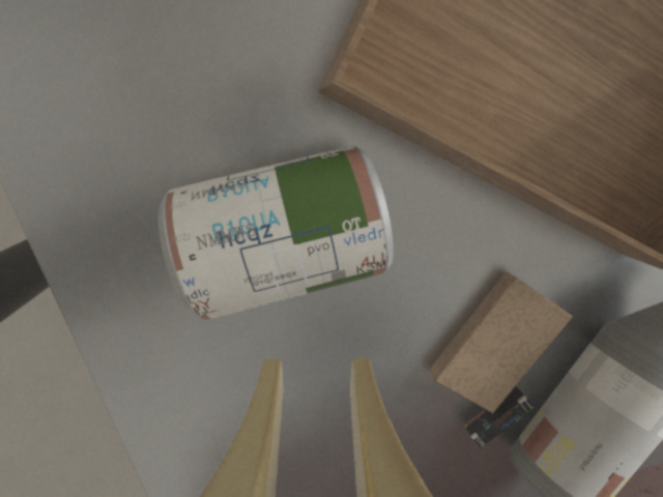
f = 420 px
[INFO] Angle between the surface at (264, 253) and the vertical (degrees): 88
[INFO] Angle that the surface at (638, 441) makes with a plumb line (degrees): 82
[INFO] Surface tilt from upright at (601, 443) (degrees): 52
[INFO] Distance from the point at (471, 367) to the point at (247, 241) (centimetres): 20.2
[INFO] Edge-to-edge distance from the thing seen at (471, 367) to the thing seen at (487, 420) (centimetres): 0.5
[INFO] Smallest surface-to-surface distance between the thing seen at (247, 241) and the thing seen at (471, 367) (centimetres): 9.9
